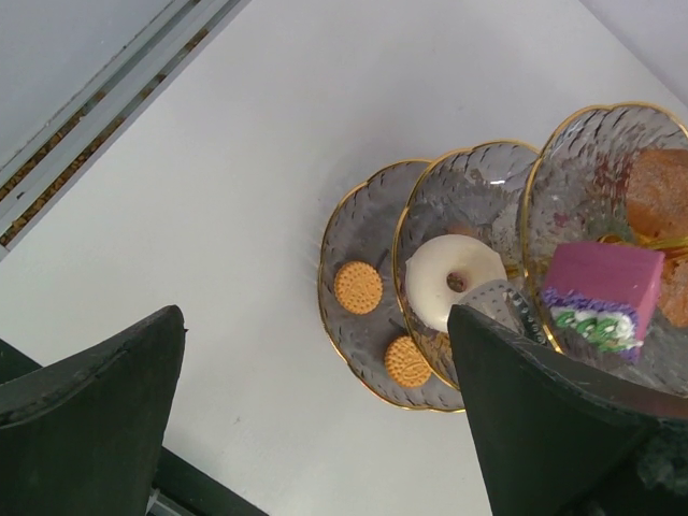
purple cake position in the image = 606,296
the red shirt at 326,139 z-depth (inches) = no red shirt in this image
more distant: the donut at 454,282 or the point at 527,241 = donut at 454,282
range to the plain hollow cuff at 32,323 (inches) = not in this picture
